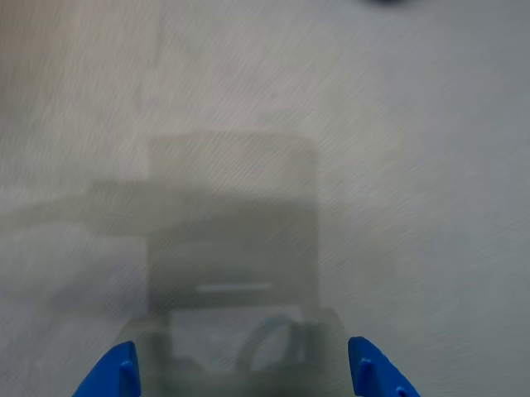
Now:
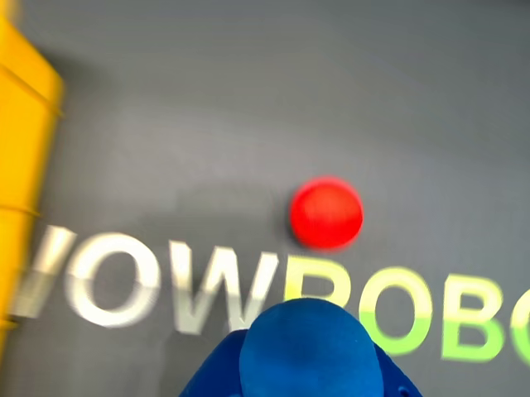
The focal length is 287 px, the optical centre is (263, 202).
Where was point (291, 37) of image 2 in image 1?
out of view
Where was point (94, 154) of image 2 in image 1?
out of view
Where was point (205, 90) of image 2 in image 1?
out of view
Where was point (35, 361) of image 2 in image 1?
out of view
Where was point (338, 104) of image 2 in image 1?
out of view
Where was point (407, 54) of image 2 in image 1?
out of view
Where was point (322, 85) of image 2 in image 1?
out of view
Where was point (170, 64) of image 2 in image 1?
out of view
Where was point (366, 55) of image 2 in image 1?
out of view
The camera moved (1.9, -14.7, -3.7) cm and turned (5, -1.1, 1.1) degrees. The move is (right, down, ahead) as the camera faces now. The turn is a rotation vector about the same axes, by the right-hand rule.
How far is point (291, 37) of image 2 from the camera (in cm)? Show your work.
Match in image 1: out of view, so can't triangulate
Depth ≈ 16.9 cm
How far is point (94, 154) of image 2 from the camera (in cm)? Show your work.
Match in image 1: out of view, so can't triangulate
Depth ≈ 14.7 cm
